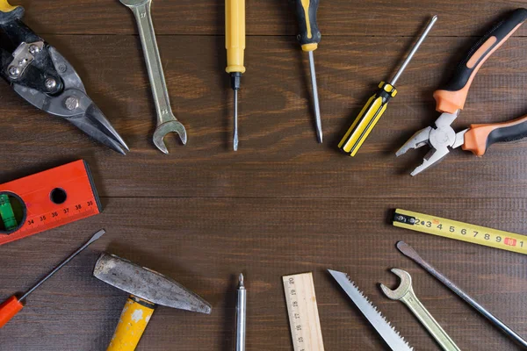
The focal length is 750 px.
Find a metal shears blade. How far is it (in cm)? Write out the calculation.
Location: (74, 105)
Opposite edges: (14, 83), (126, 151)
Span in the image = √((126 - 14)² + (151 - 83)²) = 131 px
Real span ≈ 11.0 cm
Distance from the camera = focal length × real span / span in the image = 750 × 11.0 / 131 = 63.0 cm
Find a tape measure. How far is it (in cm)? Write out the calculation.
Location: (461, 232)
Opposite edges: (394, 216), (526, 246)
Span in the image = √((526 - 394)² + (246 - 216)²) = 135 px
Real span ≈ 11.7 cm
Distance from the camera = focal length × real span / span in the image = 750 × 11.7 / 135 = 65.0 cm
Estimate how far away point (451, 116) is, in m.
0.63
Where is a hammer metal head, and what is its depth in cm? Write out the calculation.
Location: (147, 284)
Opposite edges: (96, 263), (211, 310)
Span in the image = √((211 - 96)² + (310 - 263)²) = 124 px
Real span ≈ 10.3 cm
Distance from the camera = focal length × real span / span in the image = 750 × 10.3 / 124 = 62.3 cm
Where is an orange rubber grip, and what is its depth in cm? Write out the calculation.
Location: (476, 61)
Opposite edges: (438, 111), (519, 9)
Span in the image = √((519 - 438)² + (111 - 9)²) = 130 px
Real span ≈ 11.0 cm
Distance from the camera = focal length × real span / span in the image = 750 × 11.0 / 130 = 63.5 cm
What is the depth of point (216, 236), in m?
0.66
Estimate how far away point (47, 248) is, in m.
0.65
